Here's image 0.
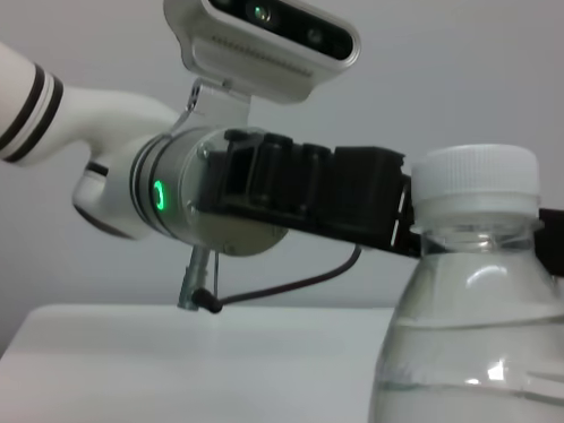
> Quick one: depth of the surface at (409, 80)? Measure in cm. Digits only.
73.9
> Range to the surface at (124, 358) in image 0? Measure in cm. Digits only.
63.3
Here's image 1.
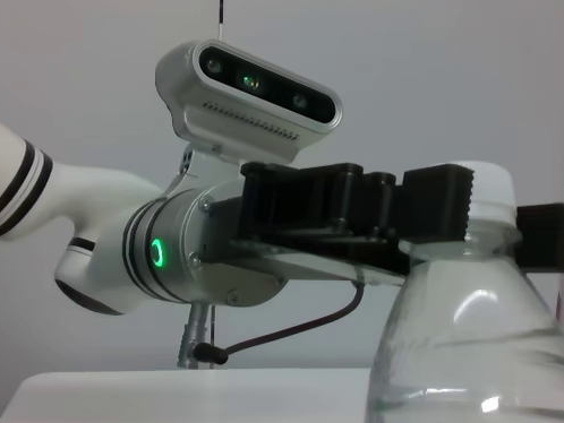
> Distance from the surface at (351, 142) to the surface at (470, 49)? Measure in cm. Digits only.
16.3
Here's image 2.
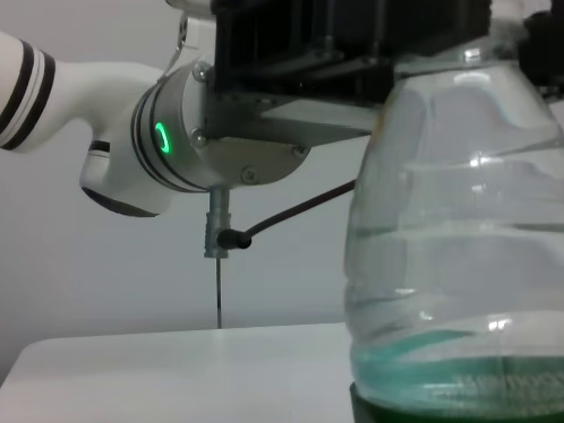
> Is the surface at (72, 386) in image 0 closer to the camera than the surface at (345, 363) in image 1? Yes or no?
Yes.
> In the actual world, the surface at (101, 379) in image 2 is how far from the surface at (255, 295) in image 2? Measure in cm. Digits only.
19.3
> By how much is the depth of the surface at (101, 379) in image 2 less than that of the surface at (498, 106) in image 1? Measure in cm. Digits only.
14.7
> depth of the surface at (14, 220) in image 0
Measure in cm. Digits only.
73.7
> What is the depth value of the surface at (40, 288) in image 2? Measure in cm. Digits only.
70.7
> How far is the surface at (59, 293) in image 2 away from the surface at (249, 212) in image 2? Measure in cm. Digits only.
20.9
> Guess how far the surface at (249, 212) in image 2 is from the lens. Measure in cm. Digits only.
72.2
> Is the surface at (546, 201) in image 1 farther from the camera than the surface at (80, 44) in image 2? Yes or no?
Yes.
